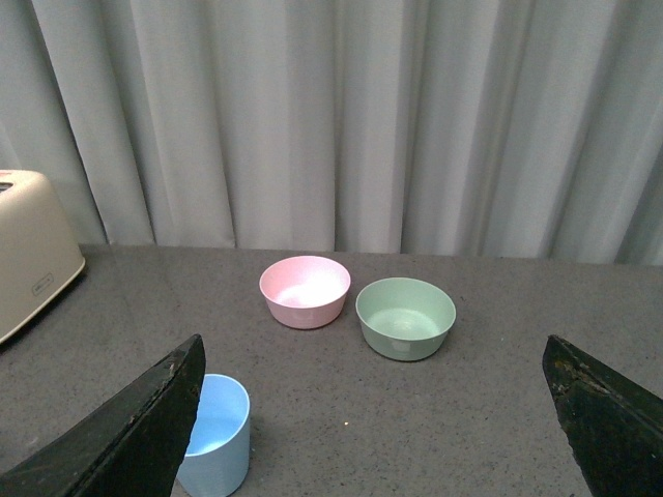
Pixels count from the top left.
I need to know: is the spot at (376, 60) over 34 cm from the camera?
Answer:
Yes.
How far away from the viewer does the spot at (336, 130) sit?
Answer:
Measured from the camera, the spot at (336, 130) is 62.7 cm away.
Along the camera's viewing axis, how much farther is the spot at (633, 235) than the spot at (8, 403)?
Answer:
From the camera, the spot at (633, 235) is more distant than the spot at (8, 403) by 24.5 cm.
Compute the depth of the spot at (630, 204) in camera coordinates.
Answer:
The spot at (630, 204) appears at a camera distance of 62.8 cm.
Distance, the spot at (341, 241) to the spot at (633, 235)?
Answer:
The actual distance between the spot at (341, 241) and the spot at (633, 235) is close to 48.6 cm.
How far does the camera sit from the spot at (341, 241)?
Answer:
The spot at (341, 241) appears at a camera distance of 72.6 cm.
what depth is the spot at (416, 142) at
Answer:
The image puts the spot at (416, 142) at a depth of 64.3 cm.
